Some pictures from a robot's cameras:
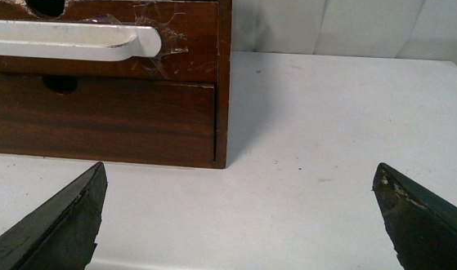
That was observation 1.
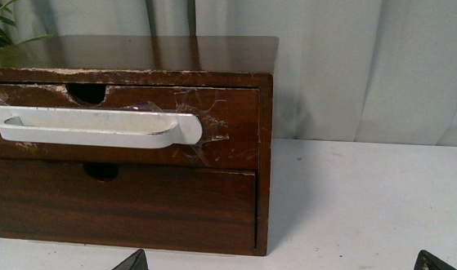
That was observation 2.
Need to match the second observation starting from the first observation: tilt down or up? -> Up
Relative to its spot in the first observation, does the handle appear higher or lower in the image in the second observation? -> Lower
